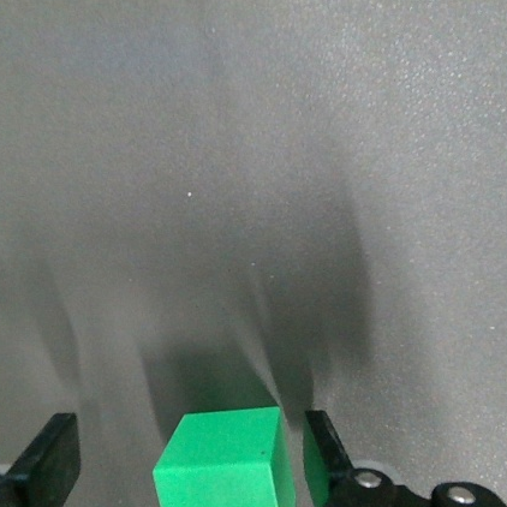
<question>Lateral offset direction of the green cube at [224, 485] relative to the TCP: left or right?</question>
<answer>Right.</answer>
